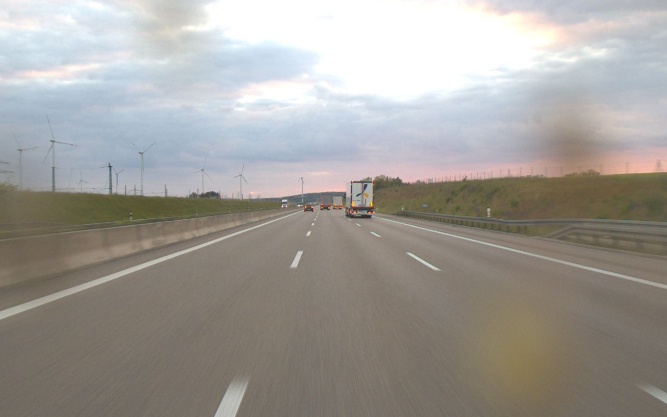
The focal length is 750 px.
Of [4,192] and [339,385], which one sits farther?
[4,192]

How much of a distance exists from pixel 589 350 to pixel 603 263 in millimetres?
12454

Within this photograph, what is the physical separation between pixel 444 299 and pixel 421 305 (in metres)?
1.02

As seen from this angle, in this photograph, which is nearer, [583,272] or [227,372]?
[227,372]

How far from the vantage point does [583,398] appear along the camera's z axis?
5920 millimetres

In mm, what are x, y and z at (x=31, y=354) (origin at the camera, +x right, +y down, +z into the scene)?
(-3023, 1399, 7466)

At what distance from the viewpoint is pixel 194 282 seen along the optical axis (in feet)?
47.5

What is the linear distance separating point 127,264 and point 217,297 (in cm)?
725

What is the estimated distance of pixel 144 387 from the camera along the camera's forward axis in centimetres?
619

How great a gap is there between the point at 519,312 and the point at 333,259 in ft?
34.0

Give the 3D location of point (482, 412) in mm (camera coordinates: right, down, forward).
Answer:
(1101, 1436, 5544)

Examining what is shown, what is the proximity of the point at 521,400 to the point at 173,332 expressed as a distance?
175 inches

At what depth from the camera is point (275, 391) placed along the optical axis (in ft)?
19.9

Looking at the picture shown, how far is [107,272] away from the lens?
648 inches

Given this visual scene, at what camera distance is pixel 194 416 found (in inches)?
212

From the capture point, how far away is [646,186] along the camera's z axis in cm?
3950

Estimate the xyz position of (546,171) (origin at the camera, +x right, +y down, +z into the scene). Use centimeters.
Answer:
(1991, -330, 6985)

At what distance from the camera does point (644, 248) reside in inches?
951

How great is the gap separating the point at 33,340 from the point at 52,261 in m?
7.38

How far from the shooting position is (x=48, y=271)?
14.9 metres

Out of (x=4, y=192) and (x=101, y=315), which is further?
(x=4, y=192)

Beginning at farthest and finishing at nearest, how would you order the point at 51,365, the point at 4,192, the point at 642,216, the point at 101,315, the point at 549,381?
the point at 4,192
the point at 642,216
the point at 101,315
the point at 51,365
the point at 549,381

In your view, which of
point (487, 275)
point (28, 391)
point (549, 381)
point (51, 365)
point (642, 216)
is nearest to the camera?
point (28, 391)
